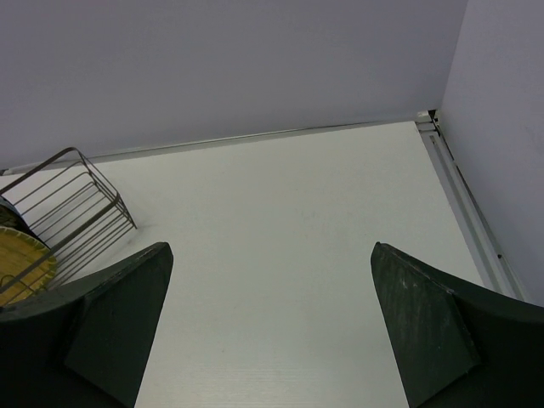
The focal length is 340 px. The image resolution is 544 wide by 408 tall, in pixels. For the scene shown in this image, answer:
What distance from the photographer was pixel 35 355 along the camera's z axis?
0.215 ft

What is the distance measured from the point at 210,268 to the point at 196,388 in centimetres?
19.3

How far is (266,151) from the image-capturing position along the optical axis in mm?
764

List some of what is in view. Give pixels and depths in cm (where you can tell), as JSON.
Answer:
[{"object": "metal rail", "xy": [463, 195], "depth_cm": 61.5}, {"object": "dark wire dish rack", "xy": [81, 200]}]

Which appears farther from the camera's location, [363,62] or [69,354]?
[363,62]

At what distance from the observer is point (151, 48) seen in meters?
0.666

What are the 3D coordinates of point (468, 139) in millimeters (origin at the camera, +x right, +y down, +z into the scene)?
(383, -120, 636)

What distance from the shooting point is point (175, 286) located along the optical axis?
0.570m

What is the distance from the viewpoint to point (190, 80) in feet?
2.376

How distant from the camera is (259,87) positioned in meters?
0.738

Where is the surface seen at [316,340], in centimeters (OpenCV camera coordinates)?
(7.0, 20.2, 48.9)

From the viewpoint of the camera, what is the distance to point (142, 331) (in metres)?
0.117

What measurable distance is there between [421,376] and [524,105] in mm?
512

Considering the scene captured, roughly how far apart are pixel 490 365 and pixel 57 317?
92 millimetres

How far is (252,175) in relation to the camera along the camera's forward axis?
72.5 centimetres

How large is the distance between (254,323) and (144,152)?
55.1 cm

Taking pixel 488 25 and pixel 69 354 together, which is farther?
pixel 488 25

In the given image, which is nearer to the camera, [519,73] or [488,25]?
[519,73]
